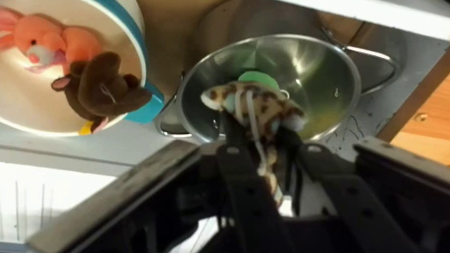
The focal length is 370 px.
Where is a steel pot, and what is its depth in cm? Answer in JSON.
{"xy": [265, 35], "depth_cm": 21.6}
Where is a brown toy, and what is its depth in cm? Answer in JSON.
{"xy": [105, 94], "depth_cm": 22.9}
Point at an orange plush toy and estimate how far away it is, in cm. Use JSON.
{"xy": [55, 44], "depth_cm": 25.4}
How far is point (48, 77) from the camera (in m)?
0.294
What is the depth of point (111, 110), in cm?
23.3
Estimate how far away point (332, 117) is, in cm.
27.7
